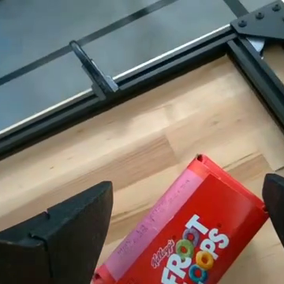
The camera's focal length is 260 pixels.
[request] In its own camera frame, must the tool tip rise or drop to point straight at the red cereal box seen at 187,231?
[reply] down
